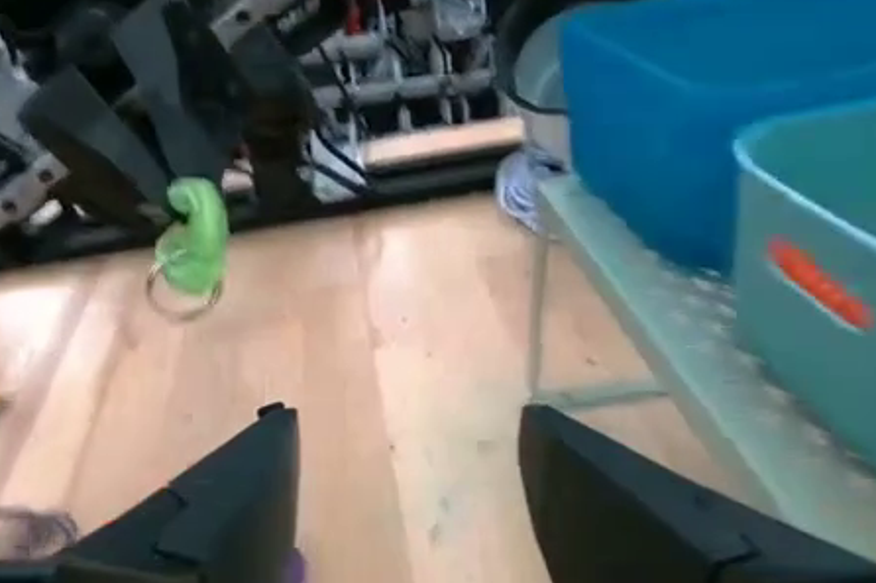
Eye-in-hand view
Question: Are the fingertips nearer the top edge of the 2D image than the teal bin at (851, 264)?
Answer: No.

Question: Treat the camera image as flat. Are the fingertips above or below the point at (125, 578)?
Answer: The fingertips appear above the point at (125, 578) in the camera image.

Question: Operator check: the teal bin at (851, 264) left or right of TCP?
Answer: Looks like right.

